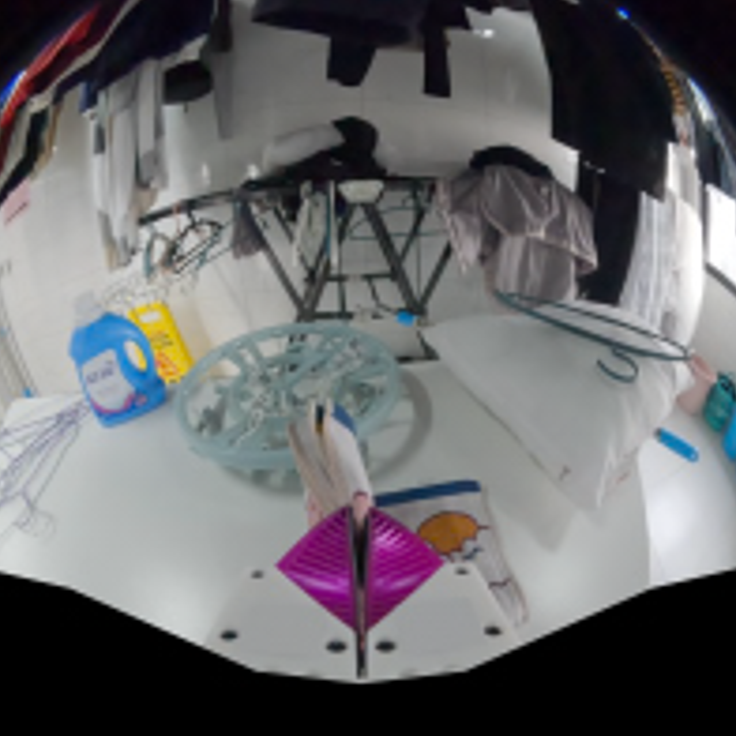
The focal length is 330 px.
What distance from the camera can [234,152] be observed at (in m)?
1.110

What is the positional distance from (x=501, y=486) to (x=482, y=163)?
1.098 m

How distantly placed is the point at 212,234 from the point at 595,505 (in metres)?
1.211

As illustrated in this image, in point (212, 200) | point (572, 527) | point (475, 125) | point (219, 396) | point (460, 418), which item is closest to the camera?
point (572, 527)

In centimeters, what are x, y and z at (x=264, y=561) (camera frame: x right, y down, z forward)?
(-10.4, 19.4, 27.8)

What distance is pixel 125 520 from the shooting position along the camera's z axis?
293 mm

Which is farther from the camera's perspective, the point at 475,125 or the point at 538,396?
the point at 475,125

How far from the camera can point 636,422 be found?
281 mm

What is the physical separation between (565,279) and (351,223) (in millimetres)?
721

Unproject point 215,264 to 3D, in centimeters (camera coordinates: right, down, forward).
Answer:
(-74.1, -51.7, 143.9)

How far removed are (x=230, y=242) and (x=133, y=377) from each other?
830mm

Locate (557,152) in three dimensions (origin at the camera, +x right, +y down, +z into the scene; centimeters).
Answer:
(103.2, -119.1, 124.5)

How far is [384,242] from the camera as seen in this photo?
964 millimetres

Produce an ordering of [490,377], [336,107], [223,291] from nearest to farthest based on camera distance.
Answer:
[490,377], [336,107], [223,291]

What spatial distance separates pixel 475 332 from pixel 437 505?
24.3cm

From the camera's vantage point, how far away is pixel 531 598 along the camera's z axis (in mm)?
225

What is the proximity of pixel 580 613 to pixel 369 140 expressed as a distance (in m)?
1.293

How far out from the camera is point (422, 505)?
1.074ft

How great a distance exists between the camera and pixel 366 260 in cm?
148.8

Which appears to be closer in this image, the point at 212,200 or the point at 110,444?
the point at 110,444

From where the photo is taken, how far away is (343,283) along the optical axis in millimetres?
1394

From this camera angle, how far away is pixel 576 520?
298 mm

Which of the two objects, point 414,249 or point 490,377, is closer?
point 490,377
